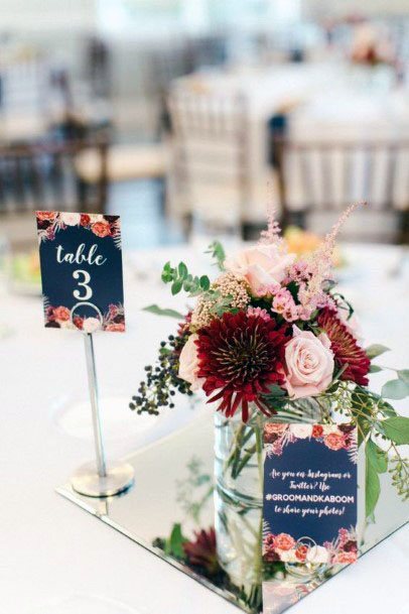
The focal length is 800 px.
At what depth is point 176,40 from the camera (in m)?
7.25

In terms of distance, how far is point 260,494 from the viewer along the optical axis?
1037 millimetres

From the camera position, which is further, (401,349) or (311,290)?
(401,349)

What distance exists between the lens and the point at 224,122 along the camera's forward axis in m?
3.74

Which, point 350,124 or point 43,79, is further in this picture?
point 43,79

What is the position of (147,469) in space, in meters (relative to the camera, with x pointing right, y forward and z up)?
(-0.08, 1.19, -0.24)

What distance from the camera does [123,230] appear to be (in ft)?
15.9

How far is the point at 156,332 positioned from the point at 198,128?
229 centimetres

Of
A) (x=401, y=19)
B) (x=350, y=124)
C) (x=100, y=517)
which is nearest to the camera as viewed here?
(x=100, y=517)

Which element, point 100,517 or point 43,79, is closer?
point 100,517

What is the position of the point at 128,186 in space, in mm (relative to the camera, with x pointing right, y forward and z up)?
(-573, 6023, 910)

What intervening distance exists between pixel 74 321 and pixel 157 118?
20.8ft

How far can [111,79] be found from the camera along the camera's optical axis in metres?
7.43

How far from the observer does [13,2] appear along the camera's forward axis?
687cm

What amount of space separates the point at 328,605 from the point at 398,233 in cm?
250

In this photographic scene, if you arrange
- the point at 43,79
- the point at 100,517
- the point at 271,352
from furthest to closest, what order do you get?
1. the point at 43,79
2. the point at 100,517
3. the point at 271,352

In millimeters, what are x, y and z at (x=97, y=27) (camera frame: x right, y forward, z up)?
(-950, 7082, 2470)

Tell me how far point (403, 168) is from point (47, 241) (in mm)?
2637

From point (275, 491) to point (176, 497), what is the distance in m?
0.23

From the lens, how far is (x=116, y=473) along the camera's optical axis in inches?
46.3

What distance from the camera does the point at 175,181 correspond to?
4098 mm

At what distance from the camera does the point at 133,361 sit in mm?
1569

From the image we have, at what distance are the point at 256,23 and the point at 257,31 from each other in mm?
124
